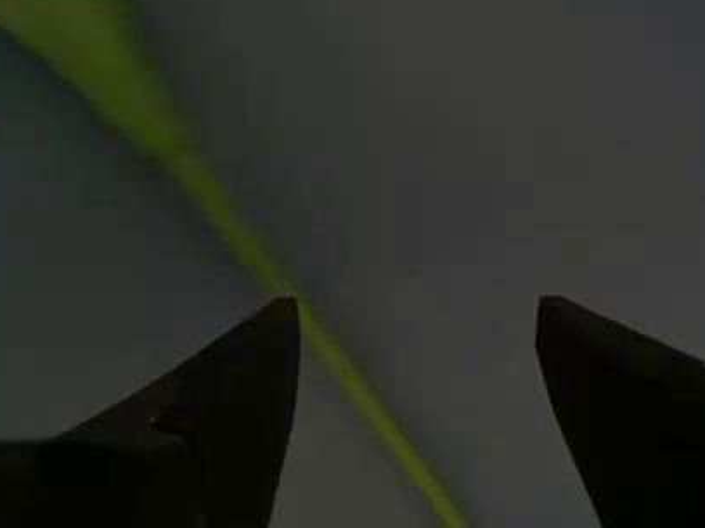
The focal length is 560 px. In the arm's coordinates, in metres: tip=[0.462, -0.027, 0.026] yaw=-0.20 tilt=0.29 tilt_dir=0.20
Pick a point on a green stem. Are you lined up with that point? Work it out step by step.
Green stem: at (335, 362)
Where the gripper would land: (383, 275)
Error right in the picture: about -0.013 m
Error up in the picture: about -0.023 m
Picture right, in the arm's axes = (cos(yaw), sin(yaw)) = (cos(-0.20), sin(-0.20)) = (0.980, -0.199)
Picture up, in the arm's axes = (-sin(yaw), cos(yaw)) = (0.199, 0.980)
Move = error right * picture right + error up * picture up = -0.013 * (0.980, -0.199) + (-0.023) * (0.199, 0.980) = (-0.017, -0.020) m
Goal = tip + move = (0.462, -0.027) + (-0.017, -0.020) = (0.445, -0.047) m
Length of the move = sqrt((-0.017)^2 + (-0.020)^2) = 0.026 m
Lined up (within 0.02 m)? 0.026 >= 0.02, so no
